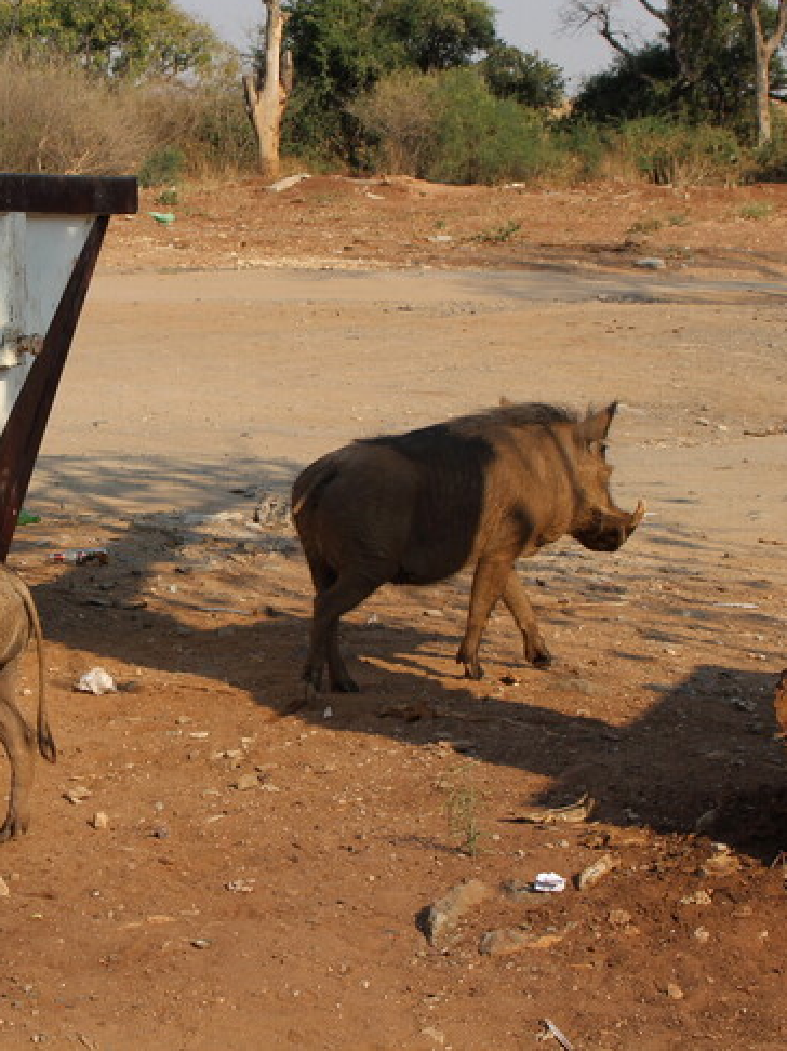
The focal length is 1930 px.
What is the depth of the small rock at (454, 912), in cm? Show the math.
Endpoints: (425, 941), (488, 884)
Real size ≈ 19.1 cm
Size in the image = sqrt((488 - 425)^2 + (941 - 884)^2) = 85 px
Distance from the camera = focal length * real size / size in the image = 1930 * 19.1 / 85 = 433.7 cm
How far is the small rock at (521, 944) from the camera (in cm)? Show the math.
Endpoints: (479, 944), (564, 937)
Real size ≈ 18.5 cm
Size in the image = sqrt((564 - 479)^2 + (944 - 937)^2) = 85 px
Distance from the camera = focal length * real size / size in the image = 1930 * 18.5 / 85 = 420.1 cm
